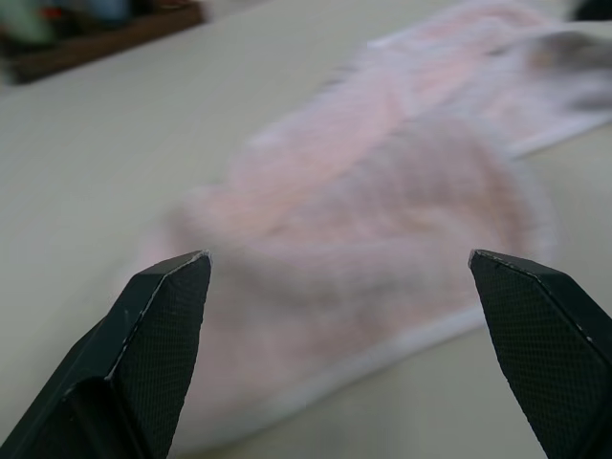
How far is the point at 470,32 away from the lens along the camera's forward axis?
0.329 m

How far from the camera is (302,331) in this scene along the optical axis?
147mm

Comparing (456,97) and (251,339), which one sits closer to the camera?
(251,339)

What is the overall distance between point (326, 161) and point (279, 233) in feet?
0.200

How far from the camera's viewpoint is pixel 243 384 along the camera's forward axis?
0.439 feet

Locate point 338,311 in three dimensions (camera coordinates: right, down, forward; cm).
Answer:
(1.3, 3.2, 15.2)

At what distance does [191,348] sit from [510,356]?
7.2cm

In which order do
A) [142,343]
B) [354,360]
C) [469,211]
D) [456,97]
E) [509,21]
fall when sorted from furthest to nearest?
[509,21] > [456,97] > [469,211] > [354,360] > [142,343]

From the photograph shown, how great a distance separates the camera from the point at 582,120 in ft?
0.746

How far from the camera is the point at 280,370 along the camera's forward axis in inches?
5.42

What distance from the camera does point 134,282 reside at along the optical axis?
73mm

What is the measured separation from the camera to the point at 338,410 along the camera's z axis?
0.418ft

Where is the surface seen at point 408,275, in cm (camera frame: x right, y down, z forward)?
(4.4, 1.9, 16.0)

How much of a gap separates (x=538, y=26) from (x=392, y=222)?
277 millimetres

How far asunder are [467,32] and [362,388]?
1.070 ft

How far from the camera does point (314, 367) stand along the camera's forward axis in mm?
138

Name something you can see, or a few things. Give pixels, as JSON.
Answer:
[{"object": "towel", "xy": [382, 239]}]

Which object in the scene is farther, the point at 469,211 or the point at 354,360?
the point at 469,211
